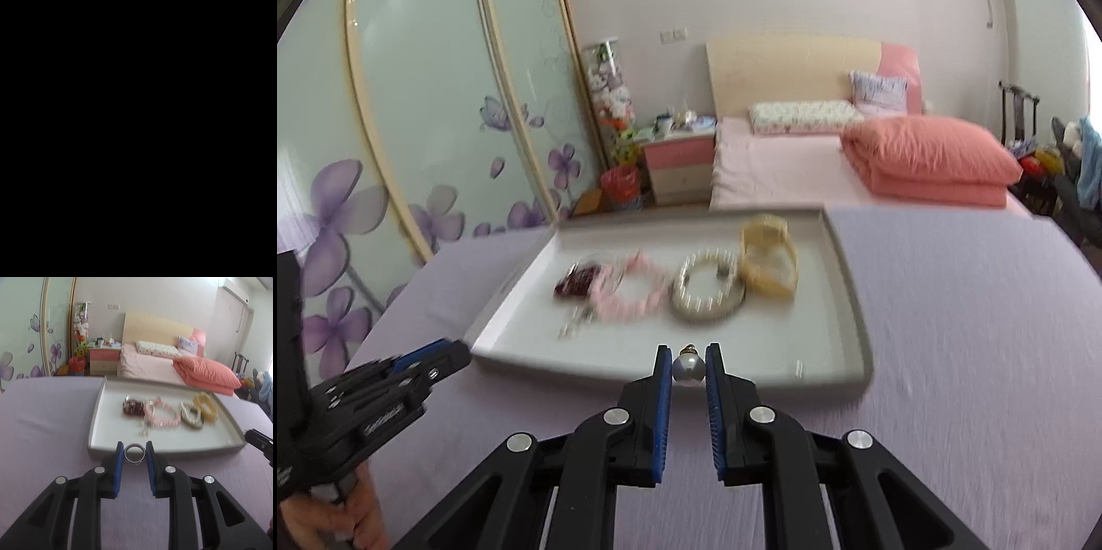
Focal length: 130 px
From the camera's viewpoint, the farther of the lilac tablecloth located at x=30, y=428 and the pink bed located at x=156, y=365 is the pink bed.
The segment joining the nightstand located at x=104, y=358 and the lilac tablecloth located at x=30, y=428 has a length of 69.1 in.
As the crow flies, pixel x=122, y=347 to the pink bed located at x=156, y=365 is 27.0 in.
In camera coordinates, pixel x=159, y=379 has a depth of 43.9 in.
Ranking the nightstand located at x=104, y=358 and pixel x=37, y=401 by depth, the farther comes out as the nightstand located at x=104, y=358.
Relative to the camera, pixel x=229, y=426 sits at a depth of 10.8 in.
